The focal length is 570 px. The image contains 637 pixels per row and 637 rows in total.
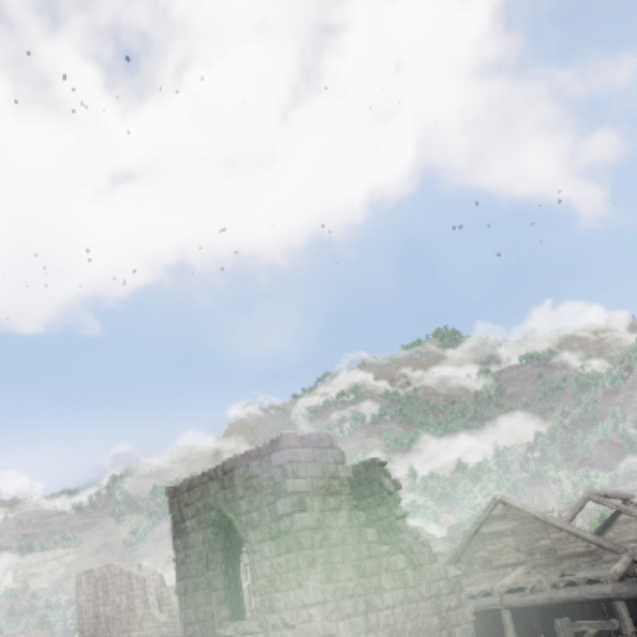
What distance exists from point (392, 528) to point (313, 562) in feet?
18.7

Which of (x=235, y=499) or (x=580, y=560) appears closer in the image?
(x=235, y=499)

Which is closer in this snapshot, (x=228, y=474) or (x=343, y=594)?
(x=343, y=594)

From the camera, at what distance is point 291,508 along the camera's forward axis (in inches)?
521

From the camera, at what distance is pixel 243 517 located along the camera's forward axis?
1457 centimetres

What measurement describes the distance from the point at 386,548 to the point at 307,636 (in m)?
3.43

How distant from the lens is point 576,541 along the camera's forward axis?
884 inches

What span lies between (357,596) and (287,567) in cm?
188

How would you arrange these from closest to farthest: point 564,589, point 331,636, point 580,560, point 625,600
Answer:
point 331,636
point 625,600
point 564,589
point 580,560

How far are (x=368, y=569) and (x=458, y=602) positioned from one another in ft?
12.0

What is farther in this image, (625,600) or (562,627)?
(625,600)

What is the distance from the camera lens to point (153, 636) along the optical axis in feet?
125

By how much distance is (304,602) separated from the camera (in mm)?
12452

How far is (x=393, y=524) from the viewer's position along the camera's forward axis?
1780 centimetres

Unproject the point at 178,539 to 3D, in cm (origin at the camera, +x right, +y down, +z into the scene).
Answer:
(-433, 702, 1661)

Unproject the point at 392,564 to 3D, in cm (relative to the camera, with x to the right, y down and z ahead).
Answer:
(189, 668, 1448)

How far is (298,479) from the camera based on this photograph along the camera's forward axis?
13.6 metres

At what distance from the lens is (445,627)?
14822 millimetres

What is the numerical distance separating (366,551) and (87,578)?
42.0 metres

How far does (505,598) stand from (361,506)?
7.85m

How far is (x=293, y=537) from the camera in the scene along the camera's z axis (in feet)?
43.0

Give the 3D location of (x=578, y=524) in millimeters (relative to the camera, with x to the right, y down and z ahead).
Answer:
(34196, 28593, 75278)

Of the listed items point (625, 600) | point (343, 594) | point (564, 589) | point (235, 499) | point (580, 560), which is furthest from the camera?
point (580, 560)
